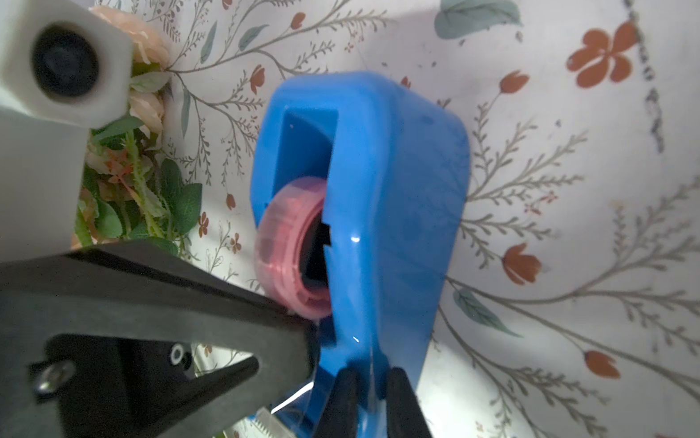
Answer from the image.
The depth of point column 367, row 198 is 7 centimetres.
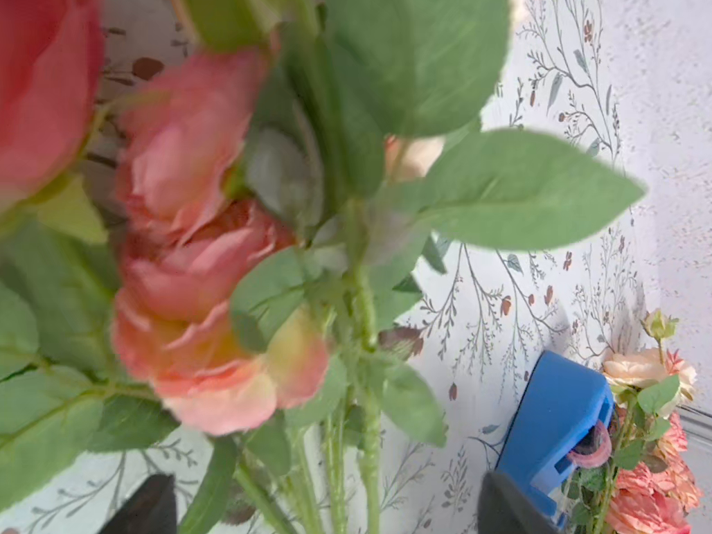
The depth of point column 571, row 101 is 35 centimetres.
